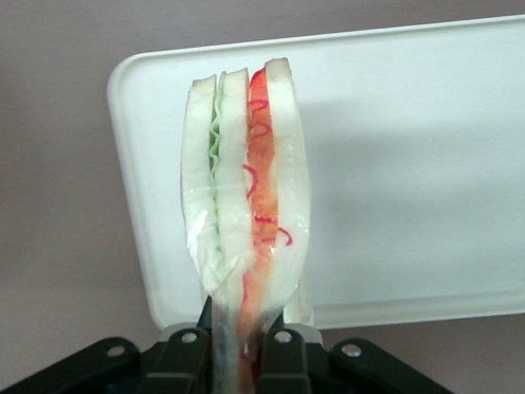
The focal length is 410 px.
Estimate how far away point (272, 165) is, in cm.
13.9
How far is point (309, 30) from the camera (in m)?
0.33
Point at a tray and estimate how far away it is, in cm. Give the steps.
Pixel: (437, 125)
Edges: (339, 34), (368, 325)
Apparent size = sqrt((368 - 339)^2 + (325 - 34)^2) = 292 px
Actual size: about 27.0 cm
Distance = focal length * actual size / apparent size = 410 * 27.0 / 292 = 37.9 cm
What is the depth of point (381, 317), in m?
0.40
